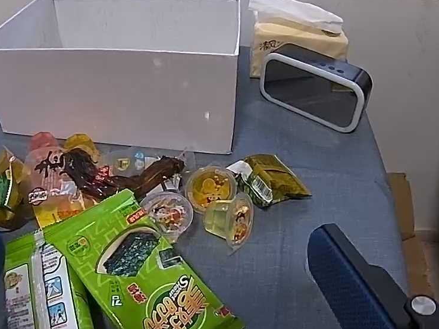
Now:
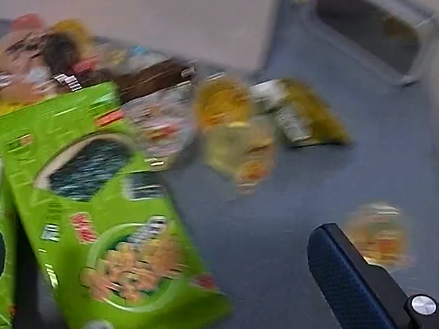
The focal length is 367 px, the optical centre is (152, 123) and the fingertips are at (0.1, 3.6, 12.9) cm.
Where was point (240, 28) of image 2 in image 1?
[210, 116]
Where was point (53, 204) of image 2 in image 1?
[113, 281]
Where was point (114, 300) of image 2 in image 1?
out of view
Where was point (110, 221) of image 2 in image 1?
[154, 285]
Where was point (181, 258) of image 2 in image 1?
[203, 299]
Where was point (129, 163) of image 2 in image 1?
[157, 245]
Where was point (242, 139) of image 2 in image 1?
[229, 211]
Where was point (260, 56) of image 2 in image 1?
[231, 140]
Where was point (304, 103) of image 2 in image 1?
[268, 174]
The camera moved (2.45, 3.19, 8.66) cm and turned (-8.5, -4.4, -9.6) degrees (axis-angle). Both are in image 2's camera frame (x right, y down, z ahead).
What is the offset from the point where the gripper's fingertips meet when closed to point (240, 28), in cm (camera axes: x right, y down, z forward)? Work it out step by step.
Match in image 1: (210, 116)
Lens distortion: too large to triangulate
Estimated depth: about 26.6 cm
Right of the camera: about 6.7 cm
Down from the camera: about -7.2 cm
Offset = (right, down, depth) - fingertips = (6.7, -7.2, 26.6) - (0.1, 3.6, 12.9) = (6.6, -10.8, 13.7) cm
Between the fingers? no
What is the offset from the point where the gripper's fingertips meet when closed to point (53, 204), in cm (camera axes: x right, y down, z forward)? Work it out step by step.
Match in image 1: (113, 281)
Lens distortion: noticeable, but triangulation still works here
Corrected for the turn = (113, 281) rotated by (8.5, 4.4, 9.6) degrees = (123, 213)
Disparity in x = 123 - 53 = 70 px
Pixels from centre = 123 - 152 = -29 px
Depth = (focal length * move right - pixels from centre * move ahead) / disparity = (367 * 2.45 - (-29) * 8.66) / 70 = (899.15 - (-251.14)) / 70 = 1150.29 / 70 = 16.4 cm
Right of the camera: about -4.6 cm
Down from the camera: about 3.8 cm
Offset = (right, down, depth) - fingertips = (-4.6, 3.8, 16.4) - (0.1, 3.6, 12.9) = (-4.7, 0.2, 3.5) cm
Between the fingers? no
